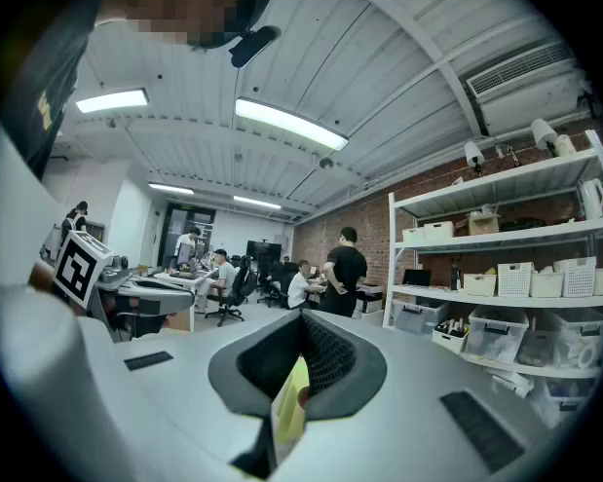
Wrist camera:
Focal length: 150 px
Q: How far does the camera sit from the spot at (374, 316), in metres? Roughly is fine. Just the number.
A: 1.7
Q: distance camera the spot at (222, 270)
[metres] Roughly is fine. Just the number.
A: 2.2
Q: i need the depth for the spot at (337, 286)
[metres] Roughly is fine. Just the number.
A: 1.5
